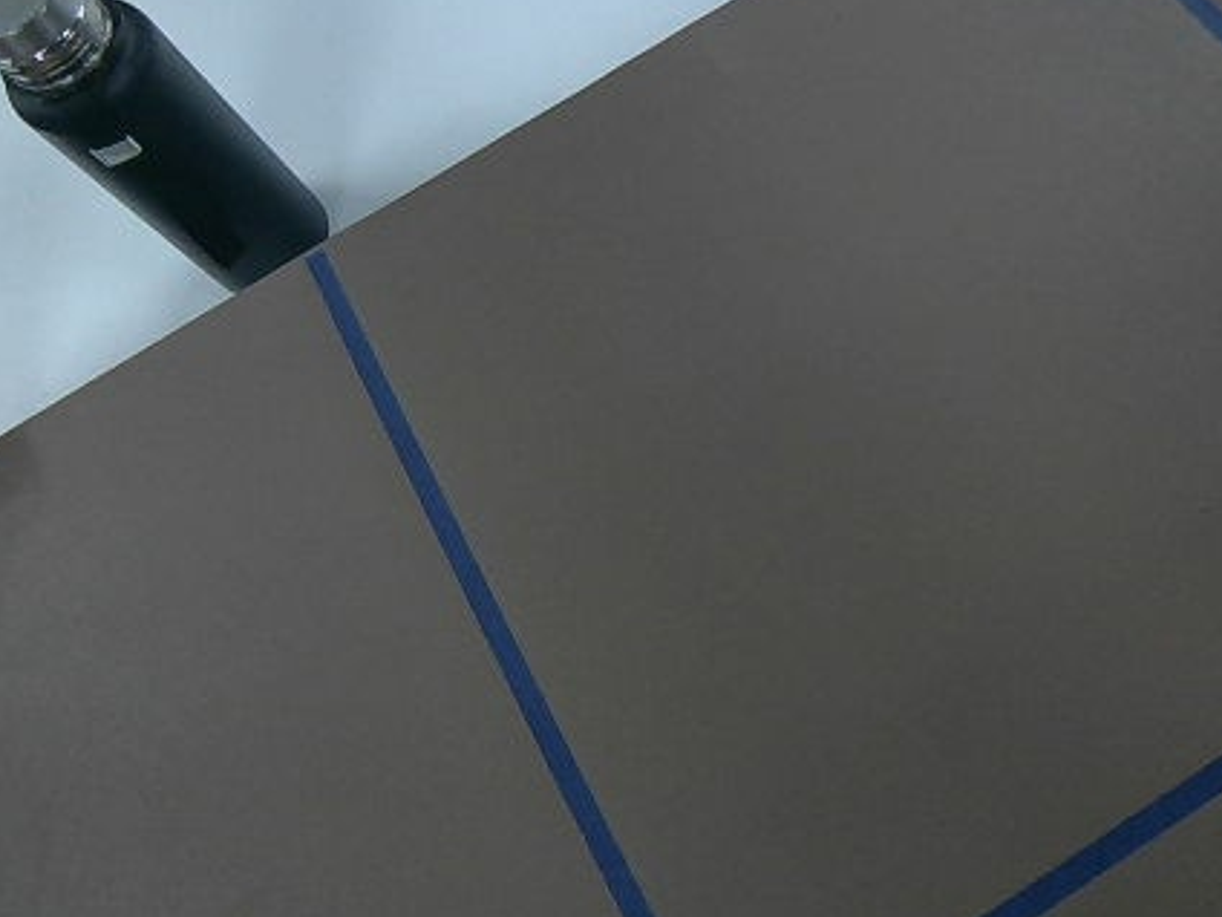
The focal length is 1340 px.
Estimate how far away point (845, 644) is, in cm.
51.7
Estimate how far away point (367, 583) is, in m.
0.560
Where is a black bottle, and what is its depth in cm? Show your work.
Position in the image: (90, 70)
Edges: (84, 167), (188, 63)
Apparent size = sqrt((188 - 84)^2 + (167 - 63)^2) = 147 px
Physical size ≈ 6.7 cm
Distance from the camera = focal length * physical size / apparent size = 1340 * 6.7 / 147 = 61.1 cm
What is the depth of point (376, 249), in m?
0.627
